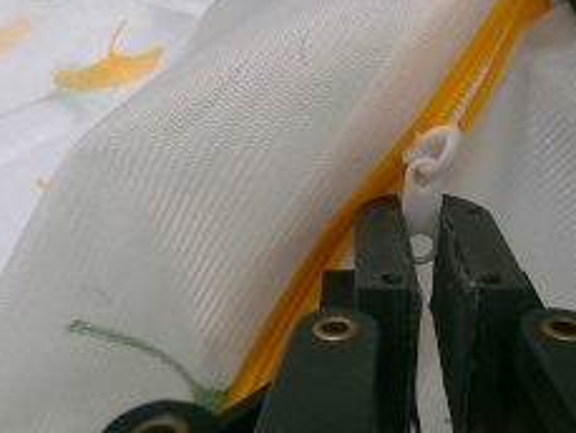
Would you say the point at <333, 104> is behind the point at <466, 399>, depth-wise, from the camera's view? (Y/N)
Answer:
Y.
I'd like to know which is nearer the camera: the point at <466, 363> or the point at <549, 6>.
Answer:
The point at <466, 363>.
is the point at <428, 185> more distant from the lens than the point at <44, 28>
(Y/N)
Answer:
N.
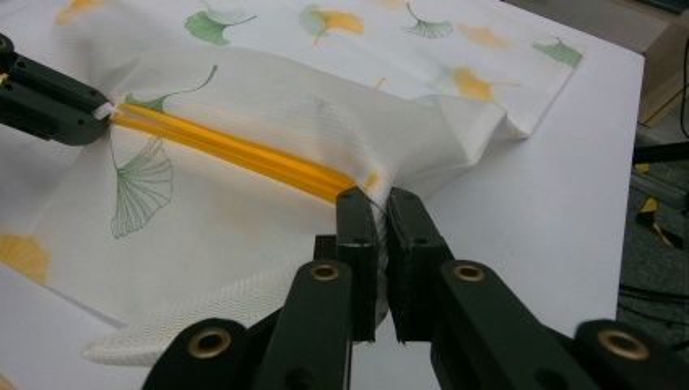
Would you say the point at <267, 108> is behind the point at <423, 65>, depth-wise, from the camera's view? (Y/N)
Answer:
N.
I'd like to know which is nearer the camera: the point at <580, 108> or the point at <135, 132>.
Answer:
The point at <135, 132>.
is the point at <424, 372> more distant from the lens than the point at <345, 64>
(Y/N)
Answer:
N.
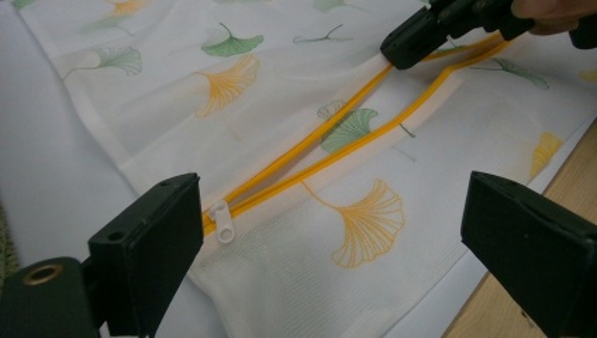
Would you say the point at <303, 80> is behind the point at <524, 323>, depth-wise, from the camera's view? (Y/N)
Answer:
Y.
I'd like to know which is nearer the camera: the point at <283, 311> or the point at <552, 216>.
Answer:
The point at <552, 216>.
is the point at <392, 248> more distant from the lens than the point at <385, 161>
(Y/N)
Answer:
N.
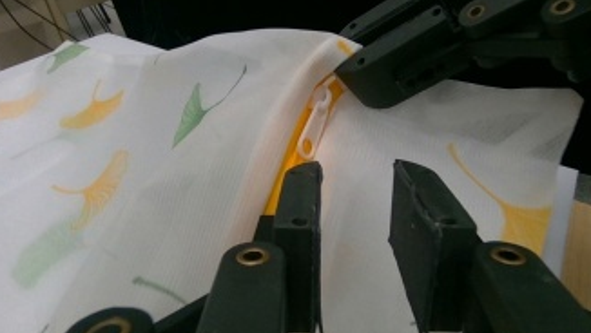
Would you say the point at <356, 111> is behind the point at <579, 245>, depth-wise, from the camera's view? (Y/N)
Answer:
N.
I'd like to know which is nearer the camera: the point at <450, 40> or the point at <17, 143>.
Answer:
The point at <450, 40>.
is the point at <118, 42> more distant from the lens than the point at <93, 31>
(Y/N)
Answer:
N.
